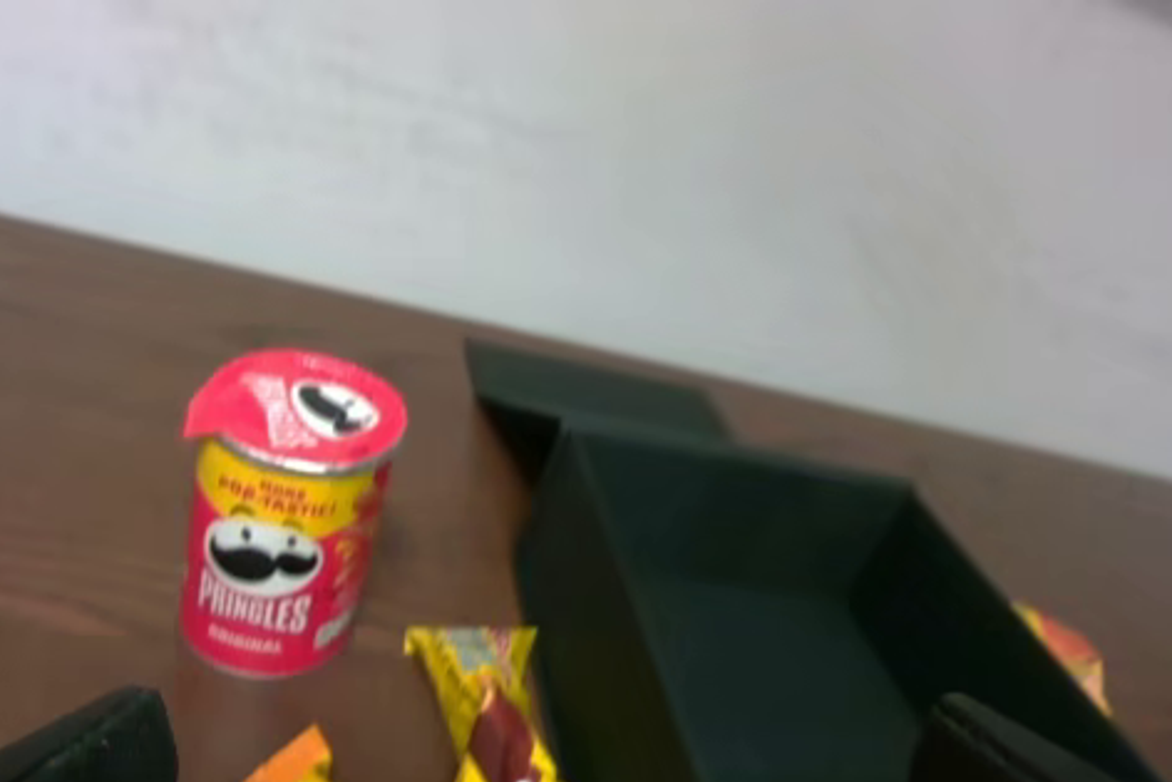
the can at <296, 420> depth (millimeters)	264
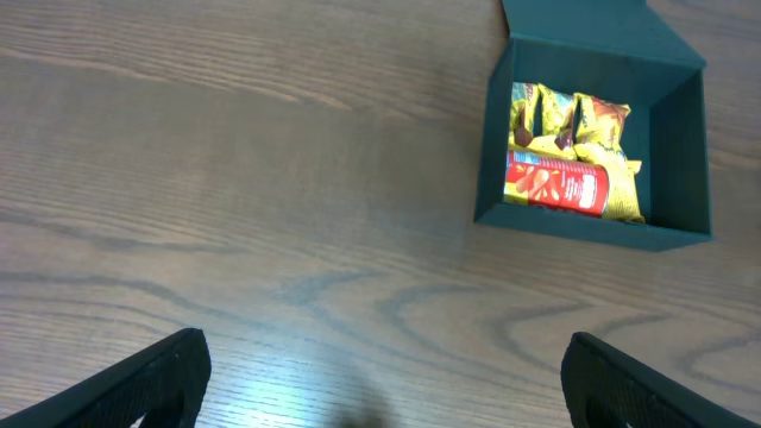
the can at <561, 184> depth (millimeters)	359
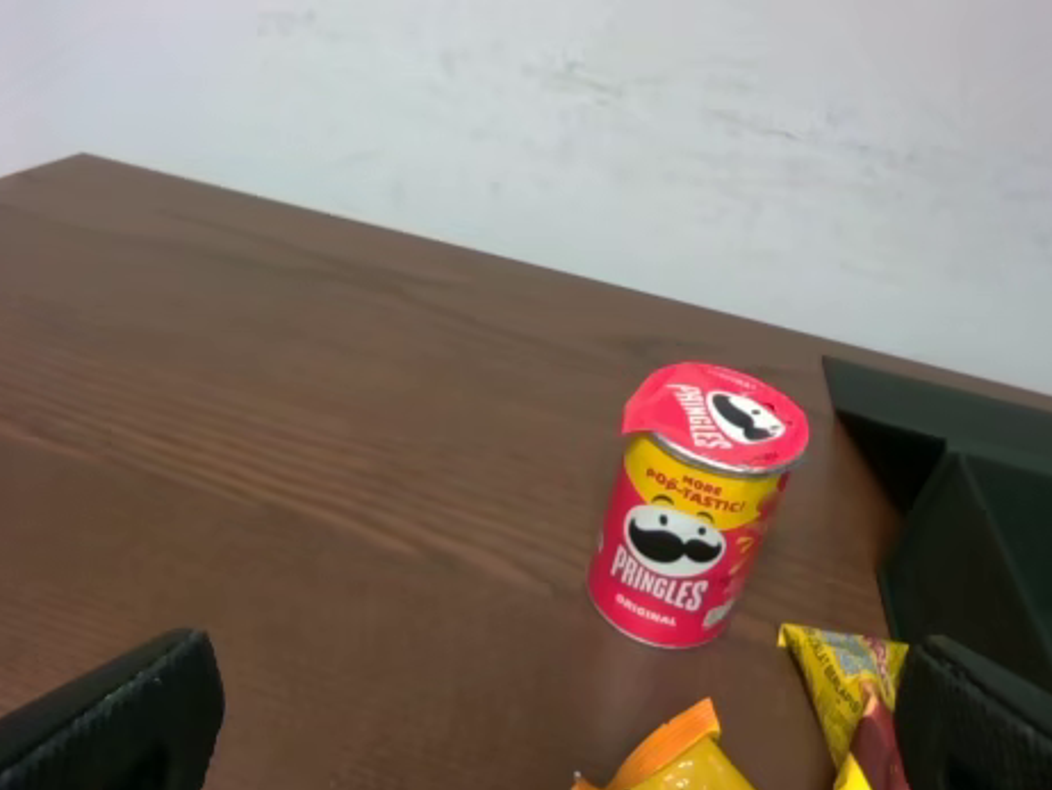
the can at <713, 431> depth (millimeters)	274
